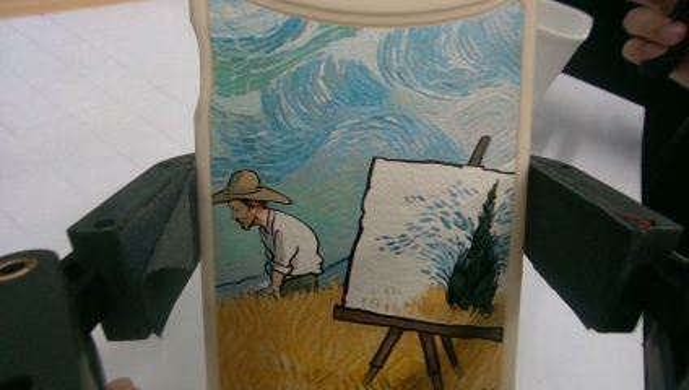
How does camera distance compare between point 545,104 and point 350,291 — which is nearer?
point 350,291

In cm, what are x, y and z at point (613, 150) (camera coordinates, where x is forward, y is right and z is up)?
(34.3, 26.3, 4.4)

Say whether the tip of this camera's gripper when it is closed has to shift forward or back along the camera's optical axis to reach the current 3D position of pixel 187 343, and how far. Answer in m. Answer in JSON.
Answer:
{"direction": "forward", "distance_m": 0.035}

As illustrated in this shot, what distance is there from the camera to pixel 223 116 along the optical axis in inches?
3.13

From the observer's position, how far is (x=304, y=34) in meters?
0.079

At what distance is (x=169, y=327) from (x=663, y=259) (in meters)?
0.160

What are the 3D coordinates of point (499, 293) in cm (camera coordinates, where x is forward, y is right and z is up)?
(8.5, 3.7, -2.4)

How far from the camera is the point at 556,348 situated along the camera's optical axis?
17.5 centimetres

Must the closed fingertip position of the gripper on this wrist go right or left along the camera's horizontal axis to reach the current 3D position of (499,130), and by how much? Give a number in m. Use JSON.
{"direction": "right", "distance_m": 0.032}

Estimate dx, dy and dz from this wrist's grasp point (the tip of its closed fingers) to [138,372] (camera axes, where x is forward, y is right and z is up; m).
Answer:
(0.024, -0.083, -0.072)

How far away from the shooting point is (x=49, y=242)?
16.2 cm

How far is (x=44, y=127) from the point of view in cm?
21.3

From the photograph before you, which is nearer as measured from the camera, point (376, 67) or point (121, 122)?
point (376, 67)

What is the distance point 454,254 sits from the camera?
83 mm

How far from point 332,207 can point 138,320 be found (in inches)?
1.73

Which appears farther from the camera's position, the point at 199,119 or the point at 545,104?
the point at 545,104

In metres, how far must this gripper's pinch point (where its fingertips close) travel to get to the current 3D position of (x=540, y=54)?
0.208

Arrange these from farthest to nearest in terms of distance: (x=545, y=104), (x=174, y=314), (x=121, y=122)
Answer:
1. (x=545, y=104)
2. (x=121, y=122)
3. (x=174, y=314)

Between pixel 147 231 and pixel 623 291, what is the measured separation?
0.087 metres

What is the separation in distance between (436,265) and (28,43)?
35.6 cm

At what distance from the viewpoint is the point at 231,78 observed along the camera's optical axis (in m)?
0.079

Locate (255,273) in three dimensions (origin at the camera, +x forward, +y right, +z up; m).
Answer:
(0.083, -0.021, -0.018)

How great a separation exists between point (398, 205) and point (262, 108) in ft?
0.125

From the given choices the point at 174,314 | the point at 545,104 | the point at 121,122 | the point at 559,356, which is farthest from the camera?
the point at 545,104

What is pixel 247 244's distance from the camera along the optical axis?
82 mm

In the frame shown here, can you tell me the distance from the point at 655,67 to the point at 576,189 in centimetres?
32.8

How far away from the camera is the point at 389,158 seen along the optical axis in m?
0.081
